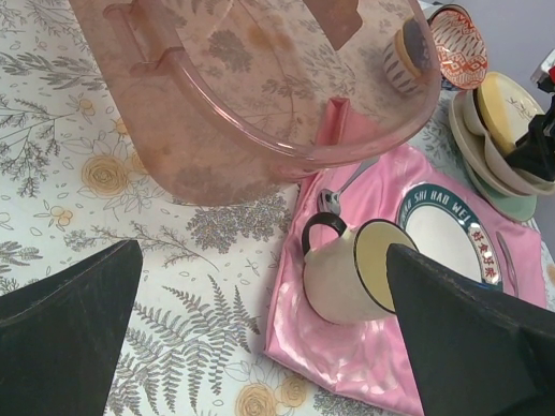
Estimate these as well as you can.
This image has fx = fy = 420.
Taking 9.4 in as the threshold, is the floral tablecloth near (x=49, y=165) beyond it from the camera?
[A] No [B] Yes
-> B
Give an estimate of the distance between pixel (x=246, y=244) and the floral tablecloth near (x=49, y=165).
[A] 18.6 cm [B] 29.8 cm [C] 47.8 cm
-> A
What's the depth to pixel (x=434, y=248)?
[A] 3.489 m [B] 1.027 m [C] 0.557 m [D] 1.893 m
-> C
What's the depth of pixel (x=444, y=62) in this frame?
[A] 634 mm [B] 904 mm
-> A
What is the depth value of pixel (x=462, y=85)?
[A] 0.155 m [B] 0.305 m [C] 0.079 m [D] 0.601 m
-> D
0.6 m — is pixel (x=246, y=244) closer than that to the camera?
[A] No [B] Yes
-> B
